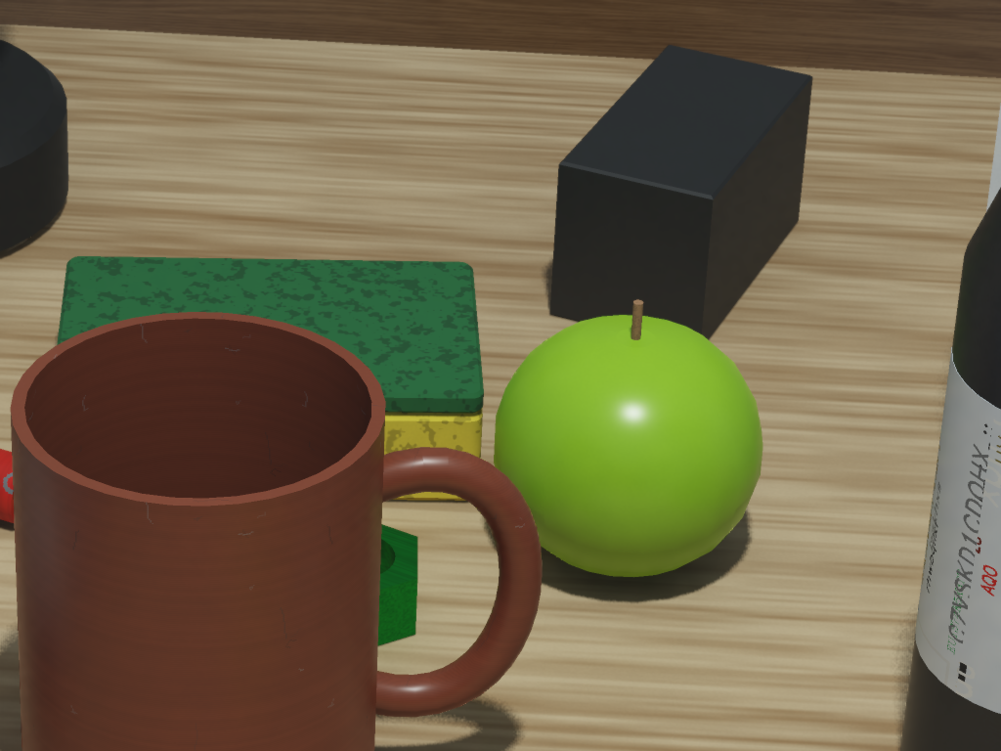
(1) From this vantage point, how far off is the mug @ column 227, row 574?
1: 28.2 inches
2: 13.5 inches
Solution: 1
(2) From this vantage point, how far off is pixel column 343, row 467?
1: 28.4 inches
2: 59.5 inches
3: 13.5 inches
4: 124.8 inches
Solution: 1
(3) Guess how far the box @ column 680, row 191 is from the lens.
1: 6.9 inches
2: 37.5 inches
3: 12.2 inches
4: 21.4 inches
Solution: 2
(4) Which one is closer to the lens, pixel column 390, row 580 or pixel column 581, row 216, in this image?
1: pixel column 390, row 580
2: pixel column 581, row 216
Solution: 1
